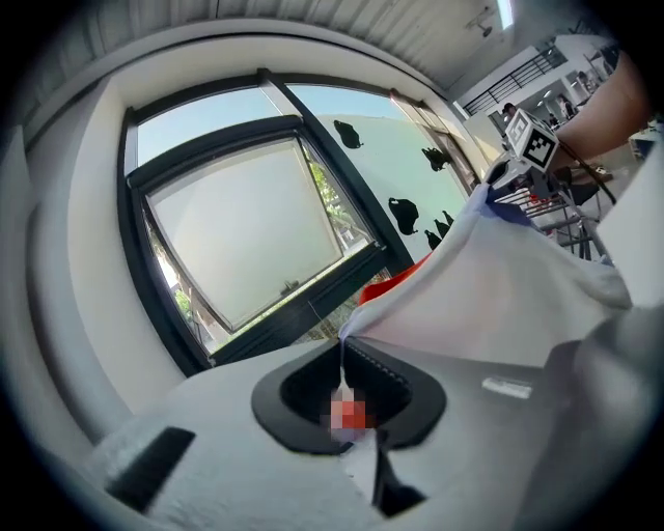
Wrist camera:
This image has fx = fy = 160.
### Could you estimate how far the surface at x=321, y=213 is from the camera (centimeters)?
86.1 centimeters.

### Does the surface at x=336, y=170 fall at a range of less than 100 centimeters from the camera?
Yep.

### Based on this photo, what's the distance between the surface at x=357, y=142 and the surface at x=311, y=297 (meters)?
0.989 meters.

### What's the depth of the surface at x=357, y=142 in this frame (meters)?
0.873 meters.

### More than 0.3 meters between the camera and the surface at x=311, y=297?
Yep.

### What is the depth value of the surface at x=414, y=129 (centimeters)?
132.4 centimeters.

